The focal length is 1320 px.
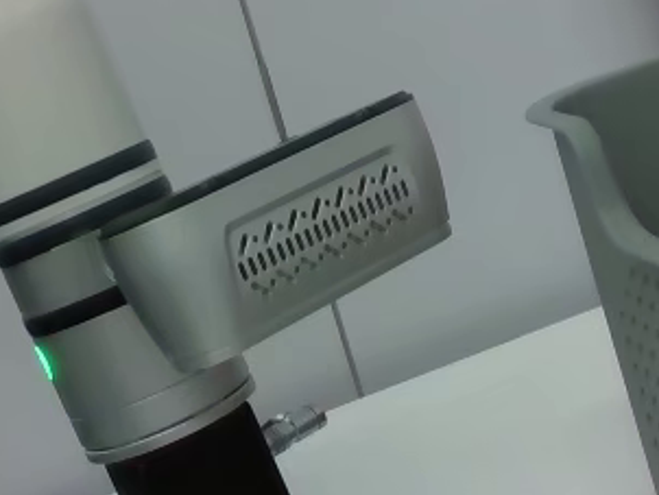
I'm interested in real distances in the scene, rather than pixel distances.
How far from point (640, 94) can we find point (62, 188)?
0.237 m

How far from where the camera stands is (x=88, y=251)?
1.347 feet

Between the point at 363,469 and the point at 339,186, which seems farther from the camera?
the point at 363,469

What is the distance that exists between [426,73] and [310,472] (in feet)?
0.876

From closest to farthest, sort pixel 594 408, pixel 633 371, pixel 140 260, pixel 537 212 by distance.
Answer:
pixel 140 260 → pixel 633 371 → pixel 594 408 → pixel 537 212

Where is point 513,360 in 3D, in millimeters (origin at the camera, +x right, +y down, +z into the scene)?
(113, 70, 816)

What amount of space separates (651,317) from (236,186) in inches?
5.94

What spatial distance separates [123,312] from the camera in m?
0.409

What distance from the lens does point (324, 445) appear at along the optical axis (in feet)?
2.532

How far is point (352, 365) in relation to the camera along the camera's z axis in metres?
0.860

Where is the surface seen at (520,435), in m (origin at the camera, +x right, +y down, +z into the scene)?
(0.101, 0.099, 0.704)

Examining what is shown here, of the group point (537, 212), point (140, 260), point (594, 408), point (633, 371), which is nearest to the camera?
point (140, 260)

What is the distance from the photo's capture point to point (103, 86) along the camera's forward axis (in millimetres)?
427

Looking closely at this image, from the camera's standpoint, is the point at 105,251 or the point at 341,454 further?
the point at 341,454

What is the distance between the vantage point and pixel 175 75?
2.631 ft

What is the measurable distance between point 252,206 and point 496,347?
0.474 meters

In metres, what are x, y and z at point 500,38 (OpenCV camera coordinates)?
(0.108, -0.132, 0.846)

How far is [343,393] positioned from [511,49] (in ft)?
0.806

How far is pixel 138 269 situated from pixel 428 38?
1.575 ft

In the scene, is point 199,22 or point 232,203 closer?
point 232,203

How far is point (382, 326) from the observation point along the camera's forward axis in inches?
33.93

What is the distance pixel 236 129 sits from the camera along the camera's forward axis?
2.681 ft

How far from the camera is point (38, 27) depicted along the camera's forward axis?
1.355 ft
